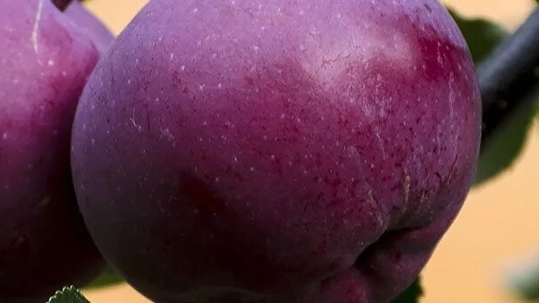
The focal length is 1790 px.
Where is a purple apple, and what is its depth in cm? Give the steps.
Pixel: (279, 135)
Opposite edges: (93, 232), (463, 39)
Apparent size = √((463 - 93)² + (232 - 39)²) = 417 px
True size ≈ 7.2 cm
Depth = focal length × true size / apparent size = 1790 × 7.2 / 417 = 30.9 cm
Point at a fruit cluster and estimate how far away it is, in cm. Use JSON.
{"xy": [138, 126], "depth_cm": 31.0}
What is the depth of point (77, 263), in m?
0.361
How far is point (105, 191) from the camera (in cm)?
31.6
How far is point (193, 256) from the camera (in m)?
0.309
